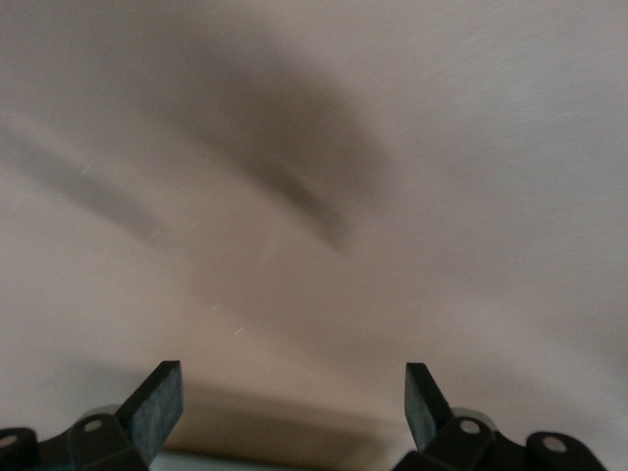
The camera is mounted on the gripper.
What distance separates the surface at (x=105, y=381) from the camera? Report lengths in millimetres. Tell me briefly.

285mm from the camera.

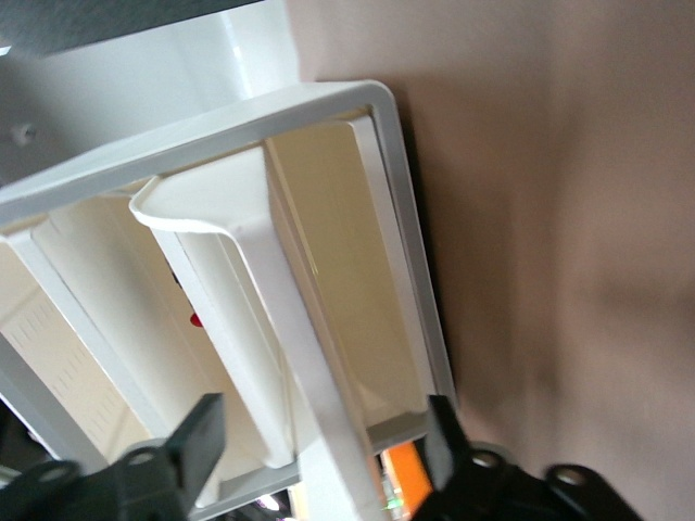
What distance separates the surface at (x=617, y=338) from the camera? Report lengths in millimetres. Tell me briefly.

129mm from the camera.

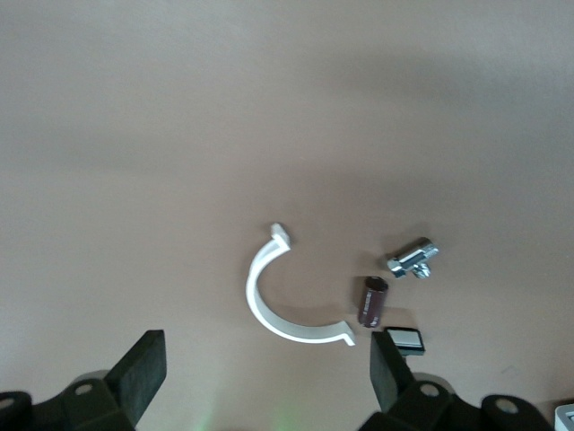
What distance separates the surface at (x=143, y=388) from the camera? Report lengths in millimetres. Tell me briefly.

129mm from the camera.

